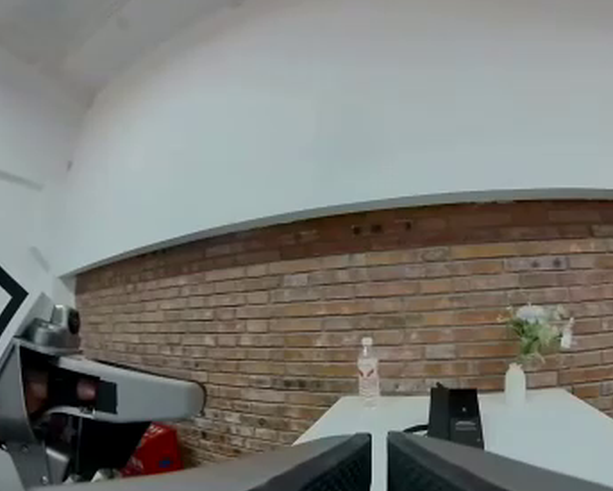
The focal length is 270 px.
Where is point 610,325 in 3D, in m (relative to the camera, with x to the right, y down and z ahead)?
(1.045, 0.229, 0.541)

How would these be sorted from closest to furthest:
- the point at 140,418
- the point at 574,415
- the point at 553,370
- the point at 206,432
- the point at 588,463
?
the point at 140,418 < the point at 588,463 < the point at 574,415 < the point at 553,370 < the point at 206,432

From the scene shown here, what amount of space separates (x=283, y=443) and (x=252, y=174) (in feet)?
3.679

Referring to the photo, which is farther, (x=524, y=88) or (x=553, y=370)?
(x=524, y=88)

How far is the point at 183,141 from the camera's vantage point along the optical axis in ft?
4.579

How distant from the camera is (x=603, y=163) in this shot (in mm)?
579

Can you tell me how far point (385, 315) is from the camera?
912 millimetres

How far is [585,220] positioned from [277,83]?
139.1 cm

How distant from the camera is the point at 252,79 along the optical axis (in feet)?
4.234

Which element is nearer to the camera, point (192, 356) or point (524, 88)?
point (524, 88)

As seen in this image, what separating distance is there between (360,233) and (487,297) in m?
0.526

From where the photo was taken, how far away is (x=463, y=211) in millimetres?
880

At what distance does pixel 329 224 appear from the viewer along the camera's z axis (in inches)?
43.02

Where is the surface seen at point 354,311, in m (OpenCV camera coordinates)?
(0.174, 0.242, 0.963)

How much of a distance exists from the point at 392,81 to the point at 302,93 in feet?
1.214

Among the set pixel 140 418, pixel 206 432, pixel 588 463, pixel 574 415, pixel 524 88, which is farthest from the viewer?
pixel 206 432

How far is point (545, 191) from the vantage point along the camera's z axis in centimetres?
67.6

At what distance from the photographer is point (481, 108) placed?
0.809 metres

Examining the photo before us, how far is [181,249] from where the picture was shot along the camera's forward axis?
4.702ft

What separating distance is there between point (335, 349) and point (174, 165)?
1.192 m

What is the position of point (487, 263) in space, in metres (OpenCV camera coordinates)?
(0.618, 0.041, 0.802)

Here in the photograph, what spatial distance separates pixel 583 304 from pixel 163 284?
1920 millimetres
